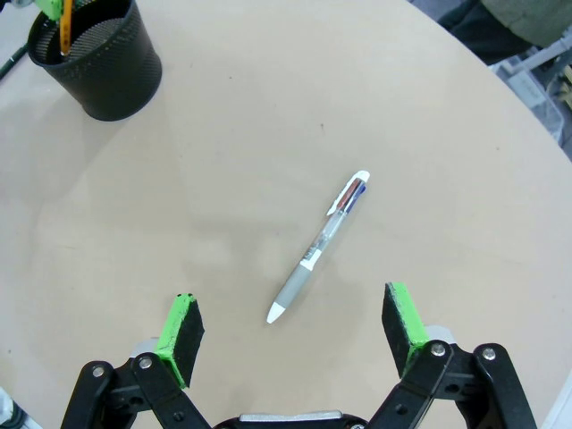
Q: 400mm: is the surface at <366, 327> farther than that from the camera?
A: No.
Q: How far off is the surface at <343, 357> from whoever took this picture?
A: 246mm.
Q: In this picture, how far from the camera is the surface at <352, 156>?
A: 262mm.
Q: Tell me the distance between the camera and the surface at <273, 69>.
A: 260mm.
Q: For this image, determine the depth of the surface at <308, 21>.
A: 270mm.
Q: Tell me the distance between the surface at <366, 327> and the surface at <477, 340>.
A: 125mm.
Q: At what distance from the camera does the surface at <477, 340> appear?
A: 265mm.
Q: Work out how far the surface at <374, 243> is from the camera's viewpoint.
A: 258mm.
